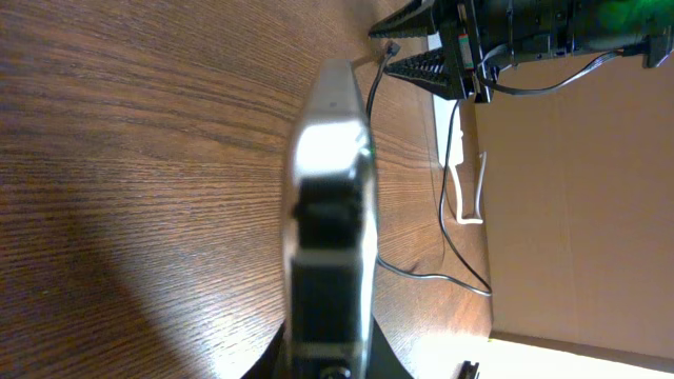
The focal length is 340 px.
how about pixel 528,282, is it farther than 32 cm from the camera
Yes
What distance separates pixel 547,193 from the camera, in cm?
76
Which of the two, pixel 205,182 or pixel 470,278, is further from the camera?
pixel 470,278
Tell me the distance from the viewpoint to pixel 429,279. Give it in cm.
41
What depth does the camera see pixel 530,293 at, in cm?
79
